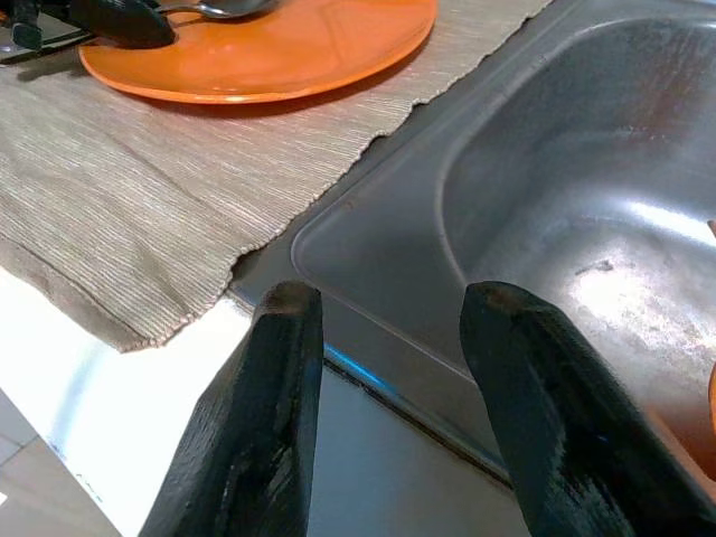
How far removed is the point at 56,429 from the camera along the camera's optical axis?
0.429 ft

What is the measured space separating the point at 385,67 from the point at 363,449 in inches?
7.94

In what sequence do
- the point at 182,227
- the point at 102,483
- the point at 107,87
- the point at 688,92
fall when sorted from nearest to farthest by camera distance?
the point at 102,483, the point at 182,227, the point at 107,87, the point at 688,92

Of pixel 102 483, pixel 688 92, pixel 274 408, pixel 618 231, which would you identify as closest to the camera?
pixel 274 408

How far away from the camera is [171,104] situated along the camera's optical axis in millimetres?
237

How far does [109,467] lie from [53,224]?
0.343ft

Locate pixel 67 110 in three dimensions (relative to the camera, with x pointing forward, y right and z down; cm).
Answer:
(23.7, -15.5, -8.1)

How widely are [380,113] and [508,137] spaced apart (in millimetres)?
100

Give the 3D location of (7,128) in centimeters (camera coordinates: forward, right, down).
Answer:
(22.7, -17.8, -6.8)

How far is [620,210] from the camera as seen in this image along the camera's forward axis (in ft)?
1.352

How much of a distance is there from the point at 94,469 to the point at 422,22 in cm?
29.1

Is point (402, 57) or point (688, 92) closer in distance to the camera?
point (402, 57)

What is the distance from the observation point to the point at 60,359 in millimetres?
145

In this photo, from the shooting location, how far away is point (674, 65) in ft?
1.109

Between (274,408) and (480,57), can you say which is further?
(480,57)

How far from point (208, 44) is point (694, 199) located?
413 millimetres

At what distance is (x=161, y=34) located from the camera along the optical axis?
28.2 centimetres

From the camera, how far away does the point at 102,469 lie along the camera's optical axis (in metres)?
0.123

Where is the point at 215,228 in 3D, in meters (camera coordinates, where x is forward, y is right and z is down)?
(0.172, -0.055, -0.013)

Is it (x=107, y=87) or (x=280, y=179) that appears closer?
(x=280, y=179)

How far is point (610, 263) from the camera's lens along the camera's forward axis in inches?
15.54

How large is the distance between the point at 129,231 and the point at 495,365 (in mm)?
148

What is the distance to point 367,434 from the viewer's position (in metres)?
0.122
